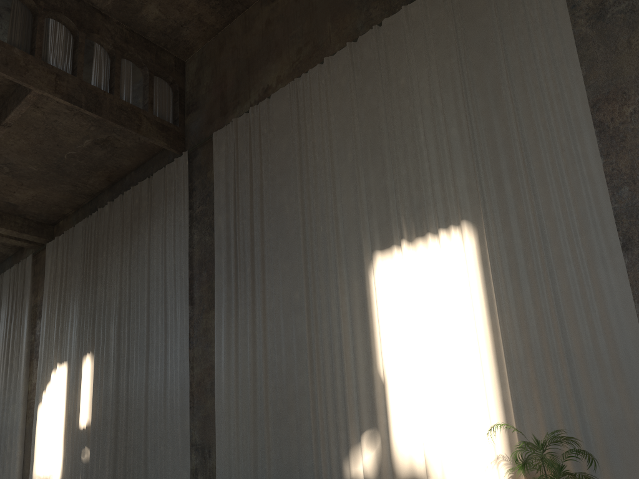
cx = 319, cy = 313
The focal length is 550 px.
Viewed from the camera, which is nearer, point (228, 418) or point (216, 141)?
point (228, 418)

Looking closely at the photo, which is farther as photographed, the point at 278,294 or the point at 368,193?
the point at 278,294

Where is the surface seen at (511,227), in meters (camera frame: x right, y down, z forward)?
(2.66, -1.19, 7.60)

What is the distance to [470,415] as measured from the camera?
755 cm

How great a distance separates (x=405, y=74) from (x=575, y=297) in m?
4.86

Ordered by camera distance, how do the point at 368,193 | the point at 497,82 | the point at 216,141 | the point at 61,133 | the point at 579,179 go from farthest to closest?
the point at 61,133, the point at 216,141, the point at 368,193, the point at 497,82, the point at 579,179

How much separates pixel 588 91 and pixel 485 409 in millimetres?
4508

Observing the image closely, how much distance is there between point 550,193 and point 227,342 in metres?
6.69

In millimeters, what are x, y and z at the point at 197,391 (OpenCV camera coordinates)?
(-2645, 1687, 11890)

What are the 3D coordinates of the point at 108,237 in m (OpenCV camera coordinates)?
(-5.89, -2.12, 15.35)

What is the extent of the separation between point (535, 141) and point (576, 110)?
2.05 feet

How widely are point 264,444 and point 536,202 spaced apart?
610 centimetres

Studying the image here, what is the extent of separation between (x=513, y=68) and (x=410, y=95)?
1.72 meters

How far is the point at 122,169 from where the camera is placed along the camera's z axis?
601 inches

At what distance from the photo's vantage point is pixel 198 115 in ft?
44.7

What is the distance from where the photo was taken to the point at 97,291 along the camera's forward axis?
50.0 feet

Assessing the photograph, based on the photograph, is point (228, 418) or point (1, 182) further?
point (1, 182)

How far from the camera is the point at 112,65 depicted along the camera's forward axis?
12.8 metres

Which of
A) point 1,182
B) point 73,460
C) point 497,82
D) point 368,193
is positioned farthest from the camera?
point 1,182

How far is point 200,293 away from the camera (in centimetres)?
1238

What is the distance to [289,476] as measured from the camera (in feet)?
31.3

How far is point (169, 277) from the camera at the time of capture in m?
13.0

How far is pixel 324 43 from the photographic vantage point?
1098cm
